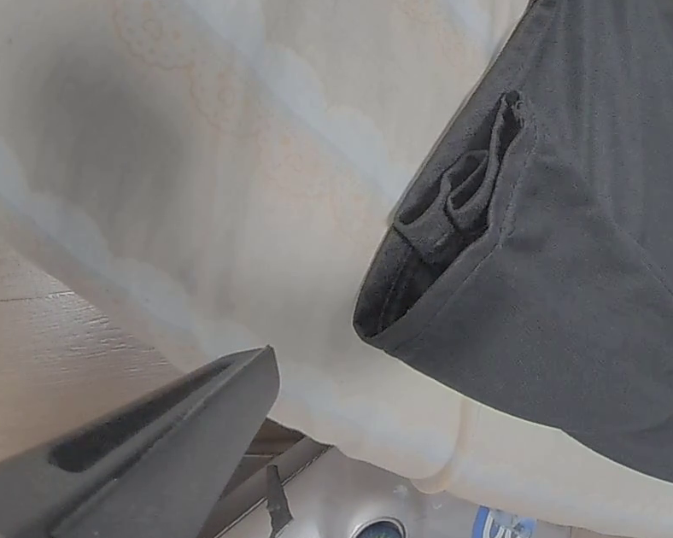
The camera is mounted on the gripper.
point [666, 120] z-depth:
8.7in
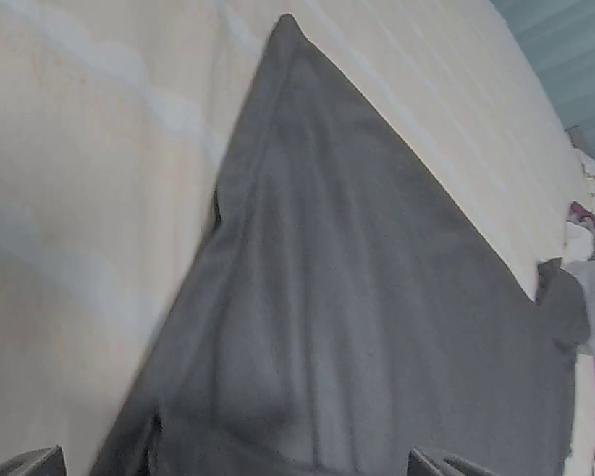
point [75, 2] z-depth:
5.0in
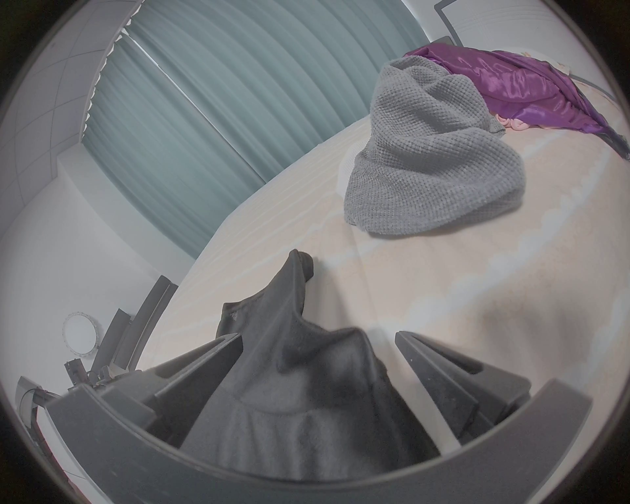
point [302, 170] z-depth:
22.7in
